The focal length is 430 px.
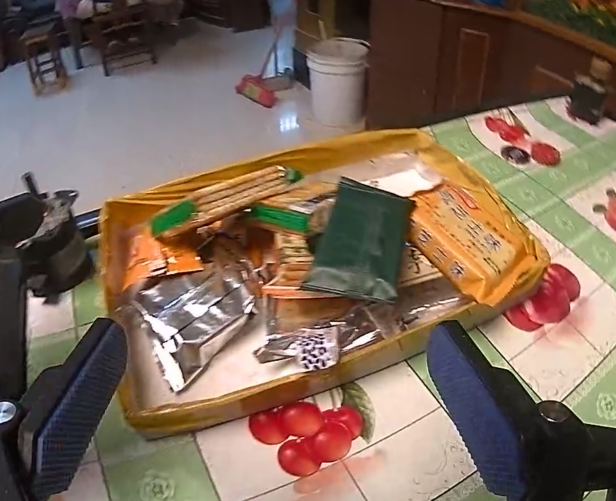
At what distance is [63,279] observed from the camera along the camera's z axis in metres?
0.285

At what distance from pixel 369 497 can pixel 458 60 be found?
4.948 feet

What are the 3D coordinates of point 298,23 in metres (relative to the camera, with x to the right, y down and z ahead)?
(-0.035, -1.304, 2.227)

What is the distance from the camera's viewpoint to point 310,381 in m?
0.220

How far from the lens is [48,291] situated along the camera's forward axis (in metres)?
0.282

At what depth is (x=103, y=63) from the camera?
2.761 metres

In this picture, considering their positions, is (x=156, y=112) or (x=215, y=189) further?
(x=156, y=112)

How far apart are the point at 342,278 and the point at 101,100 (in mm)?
2751

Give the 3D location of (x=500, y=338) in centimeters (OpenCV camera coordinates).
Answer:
(13.1, 6.2, 26.7)

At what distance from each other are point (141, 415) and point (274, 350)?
0.270ft

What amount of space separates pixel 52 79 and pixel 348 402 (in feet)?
11.696

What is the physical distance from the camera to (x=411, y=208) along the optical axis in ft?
0.850

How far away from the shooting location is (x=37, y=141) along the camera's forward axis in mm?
2039

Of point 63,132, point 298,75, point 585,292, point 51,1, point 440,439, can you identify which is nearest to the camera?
point 440,439

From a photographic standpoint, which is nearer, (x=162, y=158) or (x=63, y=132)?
(x=162, y=158)

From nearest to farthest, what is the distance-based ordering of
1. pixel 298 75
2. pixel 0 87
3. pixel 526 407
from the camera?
1. pixel 526 407
2. pixel 298 75
3. pixel 0 87

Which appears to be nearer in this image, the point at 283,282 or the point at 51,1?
the point at 283,282

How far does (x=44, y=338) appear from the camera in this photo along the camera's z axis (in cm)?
25.8

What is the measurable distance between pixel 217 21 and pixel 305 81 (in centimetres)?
180.8

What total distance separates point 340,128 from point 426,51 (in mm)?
679

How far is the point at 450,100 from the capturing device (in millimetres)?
1483

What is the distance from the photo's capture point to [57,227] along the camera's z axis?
263 mm

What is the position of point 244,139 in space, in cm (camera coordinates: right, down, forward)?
(-29.8, -52.5, 197.1)
